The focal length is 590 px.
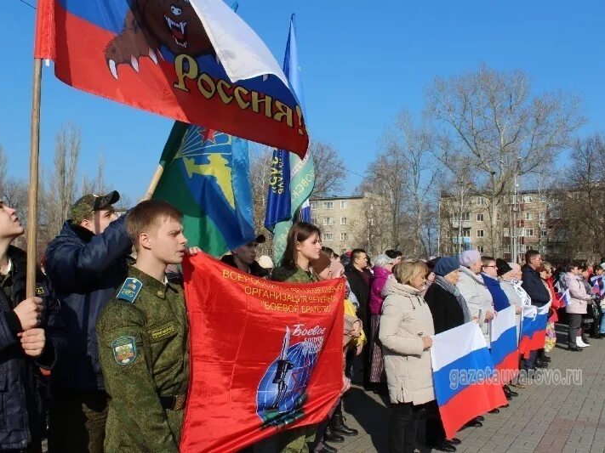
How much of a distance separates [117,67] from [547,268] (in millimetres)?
12492

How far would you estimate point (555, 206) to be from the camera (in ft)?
179

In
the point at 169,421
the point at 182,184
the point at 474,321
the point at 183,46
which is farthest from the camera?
the point at 474,321

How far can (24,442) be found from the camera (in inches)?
110

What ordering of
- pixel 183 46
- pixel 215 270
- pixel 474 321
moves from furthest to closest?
pixel 474 321
pixel 183 46
pixel 215 270

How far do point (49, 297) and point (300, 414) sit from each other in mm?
1975

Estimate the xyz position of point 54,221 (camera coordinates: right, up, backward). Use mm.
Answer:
(-17989, 370, -42802)

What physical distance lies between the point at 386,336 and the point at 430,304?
152 centimetres

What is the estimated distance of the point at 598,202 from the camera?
4842cm

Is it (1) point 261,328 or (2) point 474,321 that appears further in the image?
(2) point 474,321

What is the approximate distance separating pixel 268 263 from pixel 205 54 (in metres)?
3.41

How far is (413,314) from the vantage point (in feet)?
17.4

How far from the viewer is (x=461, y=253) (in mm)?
7876

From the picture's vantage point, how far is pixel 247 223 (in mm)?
5474

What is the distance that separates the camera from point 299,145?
4.89 m

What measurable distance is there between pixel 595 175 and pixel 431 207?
44.9ft

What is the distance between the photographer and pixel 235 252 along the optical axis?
211 inches

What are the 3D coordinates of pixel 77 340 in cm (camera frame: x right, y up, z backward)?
(-132, -67, -346)

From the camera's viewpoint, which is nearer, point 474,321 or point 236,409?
point 236,409

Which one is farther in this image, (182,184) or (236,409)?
(182,184)

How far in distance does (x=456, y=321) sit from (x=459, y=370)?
78 centimetres

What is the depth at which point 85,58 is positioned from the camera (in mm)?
3391

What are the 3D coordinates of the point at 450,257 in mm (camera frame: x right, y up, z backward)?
(1745, -371, -6975)
